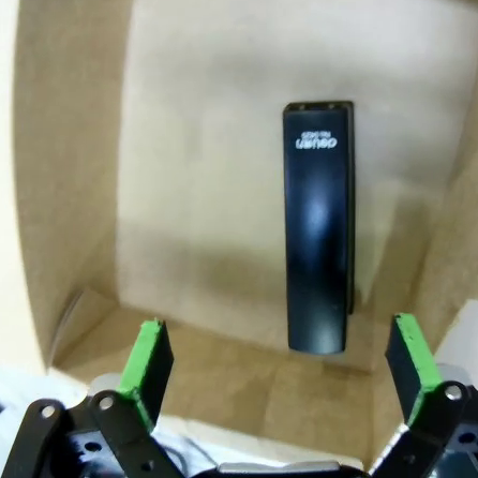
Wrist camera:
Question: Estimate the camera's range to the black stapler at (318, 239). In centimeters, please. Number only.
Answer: 16.9

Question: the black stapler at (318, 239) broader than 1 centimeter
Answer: yep

